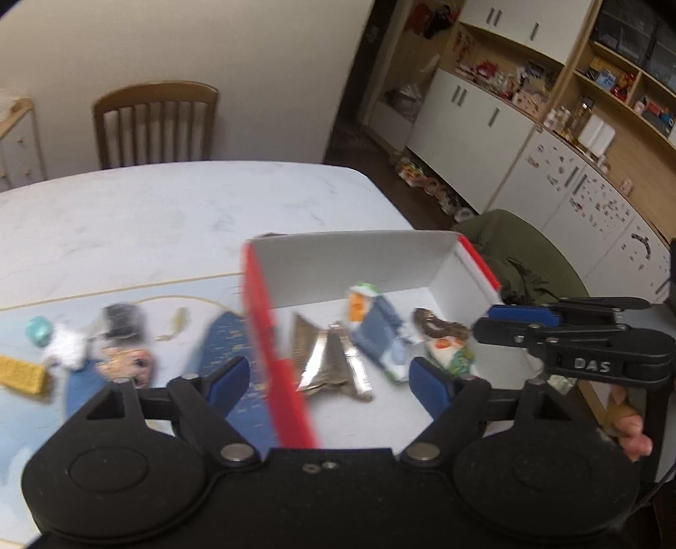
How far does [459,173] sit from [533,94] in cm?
86.8

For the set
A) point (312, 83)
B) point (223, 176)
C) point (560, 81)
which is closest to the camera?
point (223, 176)

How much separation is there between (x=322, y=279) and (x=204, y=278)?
14.7 cm

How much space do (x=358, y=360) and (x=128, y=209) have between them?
40.7 centimetres

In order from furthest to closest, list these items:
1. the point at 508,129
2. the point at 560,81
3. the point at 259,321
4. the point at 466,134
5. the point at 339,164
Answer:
1. the point at 339,164
2. the point at 466,134
3. the point at 508,129
4. the point at 560,81
5. the point at 259,321

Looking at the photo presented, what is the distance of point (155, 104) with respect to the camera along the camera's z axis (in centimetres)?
82.4

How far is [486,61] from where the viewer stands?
181.8 centimetres

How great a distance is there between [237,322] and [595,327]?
0.33 metres

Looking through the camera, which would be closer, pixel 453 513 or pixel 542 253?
pixel 453 513

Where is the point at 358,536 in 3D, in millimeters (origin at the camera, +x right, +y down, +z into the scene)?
(4, 39, 38)

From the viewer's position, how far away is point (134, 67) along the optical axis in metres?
0.72

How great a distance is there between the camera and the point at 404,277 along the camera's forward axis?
421 millimetres

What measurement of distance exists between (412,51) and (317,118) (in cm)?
196.9

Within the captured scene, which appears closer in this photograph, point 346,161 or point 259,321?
point 259,321

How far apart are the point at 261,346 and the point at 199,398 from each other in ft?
0.59

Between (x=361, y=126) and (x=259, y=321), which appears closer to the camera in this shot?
(x=259, y=321)

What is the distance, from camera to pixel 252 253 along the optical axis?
26.8 cm

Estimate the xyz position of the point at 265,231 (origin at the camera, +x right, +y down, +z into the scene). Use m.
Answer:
(-0.099, -0.084, 0.451)

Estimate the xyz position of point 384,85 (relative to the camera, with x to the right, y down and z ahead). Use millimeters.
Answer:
(511, -1982, 2577)

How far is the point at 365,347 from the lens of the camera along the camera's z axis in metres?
0.34

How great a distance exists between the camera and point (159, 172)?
0.48 meters

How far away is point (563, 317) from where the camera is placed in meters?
0.19

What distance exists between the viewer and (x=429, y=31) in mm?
2102
